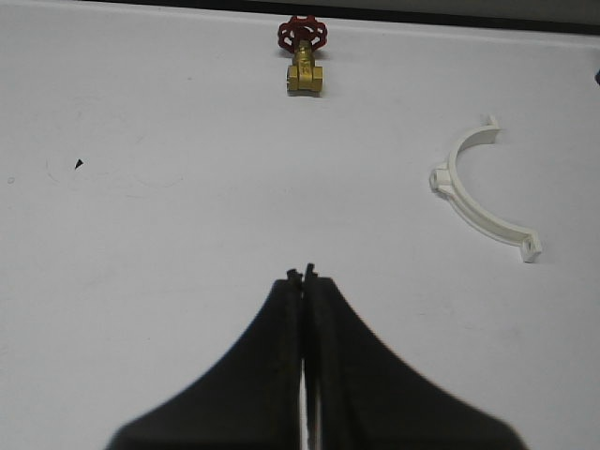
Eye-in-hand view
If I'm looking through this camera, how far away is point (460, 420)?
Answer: 6.1 cm
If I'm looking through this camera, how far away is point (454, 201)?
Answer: 40.5 cm
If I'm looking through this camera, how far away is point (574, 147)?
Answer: 46.6 cm
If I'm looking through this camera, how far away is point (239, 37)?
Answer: 51.0 cm
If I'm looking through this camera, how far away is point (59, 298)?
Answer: 32.6 cm
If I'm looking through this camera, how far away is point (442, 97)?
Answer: 48.9 cm
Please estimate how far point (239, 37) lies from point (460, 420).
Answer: 50.4 cm
